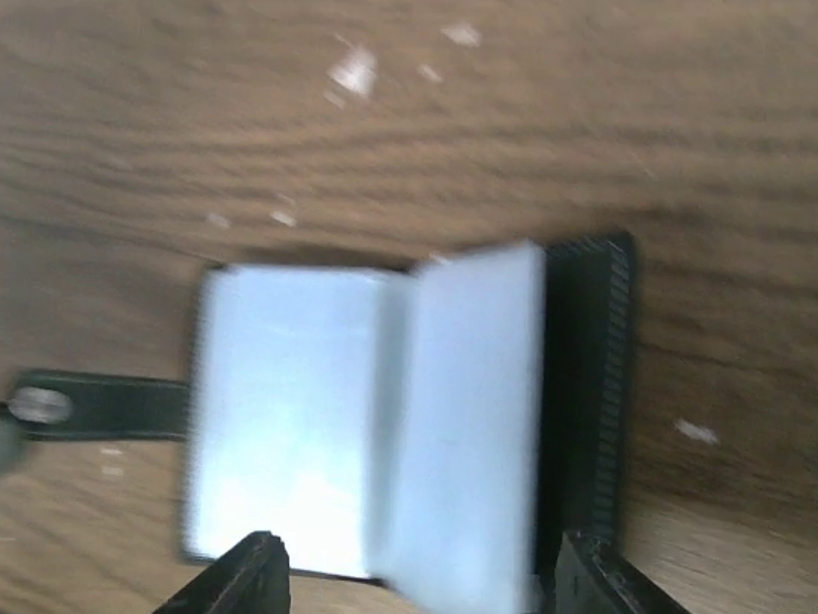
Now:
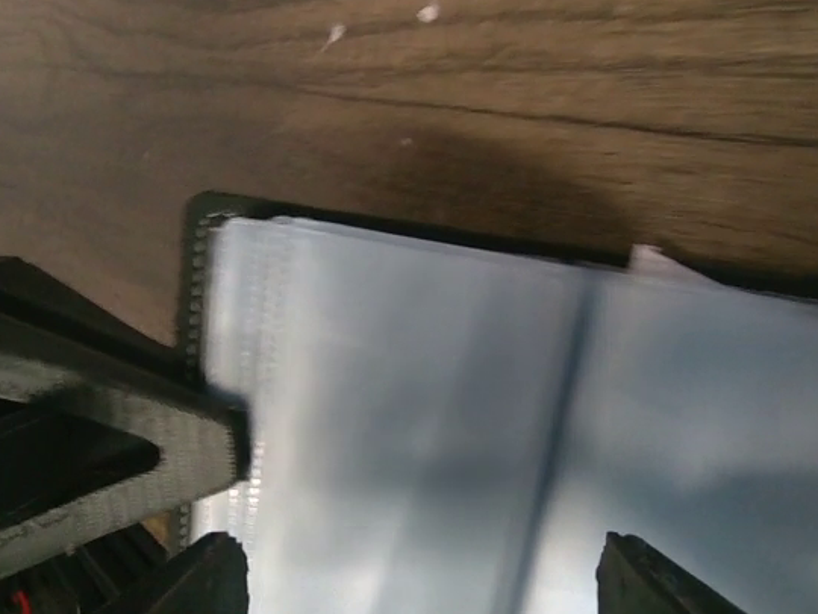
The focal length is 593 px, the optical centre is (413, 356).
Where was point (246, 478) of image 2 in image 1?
moved
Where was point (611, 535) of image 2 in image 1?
on the gripper
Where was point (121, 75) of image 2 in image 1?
[19, 222]
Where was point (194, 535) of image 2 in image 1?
on the gripper
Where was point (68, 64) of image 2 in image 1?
out of view
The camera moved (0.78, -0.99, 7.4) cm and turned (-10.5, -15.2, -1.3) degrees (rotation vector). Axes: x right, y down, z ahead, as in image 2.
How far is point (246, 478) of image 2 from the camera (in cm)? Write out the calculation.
In image 1: it moved, so can't triangulate
Estimated depth ≈ 11.9 cm
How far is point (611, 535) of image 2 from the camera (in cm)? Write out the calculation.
In image 1: it moves with the camera, so can't triangulate
Estimated depth ≈ 9.4 cm
